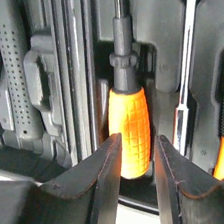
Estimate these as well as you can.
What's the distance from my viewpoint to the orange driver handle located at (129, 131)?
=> approximately 15.3 centimeters
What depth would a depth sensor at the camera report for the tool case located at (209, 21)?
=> approximately 11.9 centimeters
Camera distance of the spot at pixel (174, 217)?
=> approximately 6.1 centimeters
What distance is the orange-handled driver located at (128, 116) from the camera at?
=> approximately 15.0 centimeters
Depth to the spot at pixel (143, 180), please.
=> approximately 18.8 centimeters
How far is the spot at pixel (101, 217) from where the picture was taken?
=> approximately 7.8 centimeters
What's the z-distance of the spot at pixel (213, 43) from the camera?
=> approximately 12.2 centimeters
